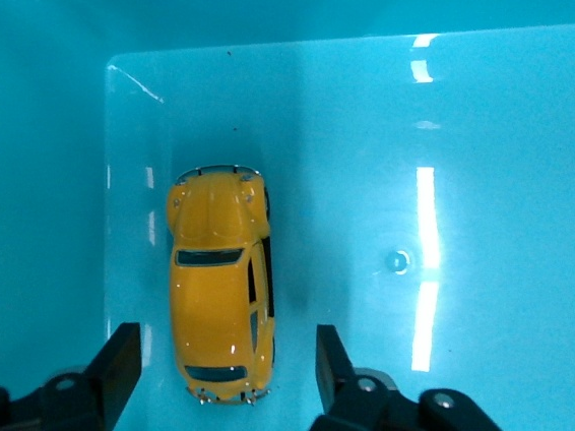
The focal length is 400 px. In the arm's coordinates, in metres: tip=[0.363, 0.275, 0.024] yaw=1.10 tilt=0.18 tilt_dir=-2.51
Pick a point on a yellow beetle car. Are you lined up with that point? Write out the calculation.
Yellow beetle car: pixel (220, 285)
Where the gripper would land: (228, 340)
Gap right in the image ≈ -0.002 m
Gap up in the image ≈ 0.025 m
Image right, in the arm's axes = (cos(yaw), sin(yaw)) = (cos(1.10), sin(1.10)) = (0.454, 0.891)
Image up, in the arm's axes = (-sin(yaw), cos(yaw)) = (-0.891, 0.454)
Move = gap right × image right + gap up × image up = -0.002 × (0.454, 0.891) + 0.025 × (-0.891, 0.454) = (-0.023, 0.010) m
Target = tip + move = (0.363, 0.275) + (-0.023, 0.010) = (0.340, 0.285) m
Distance to move = √((-0.023)² + 0.010²) = 0.025 m
Lined up (within 0.02 m)? 0.025 ≥ 0.02, so no
